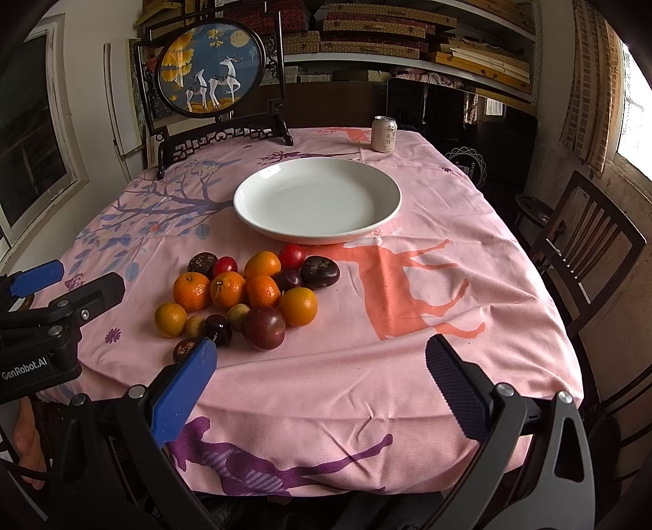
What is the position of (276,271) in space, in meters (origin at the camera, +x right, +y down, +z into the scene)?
(-0.049, 0.006, 0.263)

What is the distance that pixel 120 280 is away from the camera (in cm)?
10.8

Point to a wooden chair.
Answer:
(587, 244)

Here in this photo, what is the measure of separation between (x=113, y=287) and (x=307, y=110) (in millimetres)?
1346

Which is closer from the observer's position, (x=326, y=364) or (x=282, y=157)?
(x=326, y=364)

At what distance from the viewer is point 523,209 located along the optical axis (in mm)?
968

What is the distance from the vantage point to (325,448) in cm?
14.9

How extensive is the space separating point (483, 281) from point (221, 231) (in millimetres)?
362

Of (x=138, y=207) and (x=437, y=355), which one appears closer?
(x=437, y=355)

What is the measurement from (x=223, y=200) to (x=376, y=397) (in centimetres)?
39.0

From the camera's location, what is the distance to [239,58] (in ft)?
1.547

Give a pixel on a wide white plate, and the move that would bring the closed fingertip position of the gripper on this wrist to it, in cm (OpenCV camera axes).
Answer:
[318,199], offset (-0.9, -14.3, 26.3)

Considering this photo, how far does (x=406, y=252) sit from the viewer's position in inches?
12.10

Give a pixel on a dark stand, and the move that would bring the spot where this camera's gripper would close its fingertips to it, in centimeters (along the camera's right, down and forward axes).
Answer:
(212,69), offset (-29.4, -55.7, 33.2)

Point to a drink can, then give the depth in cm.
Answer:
(384,134), 54.7 cm

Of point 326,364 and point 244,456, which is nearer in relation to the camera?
point 244,456

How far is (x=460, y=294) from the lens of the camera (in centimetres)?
25.5

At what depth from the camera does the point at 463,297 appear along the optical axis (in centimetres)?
25.2

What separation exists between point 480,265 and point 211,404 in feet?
1.118

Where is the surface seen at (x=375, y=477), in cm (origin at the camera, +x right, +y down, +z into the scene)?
(3.9, 15.7, 13.4)

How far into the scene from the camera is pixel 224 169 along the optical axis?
1.676 feet
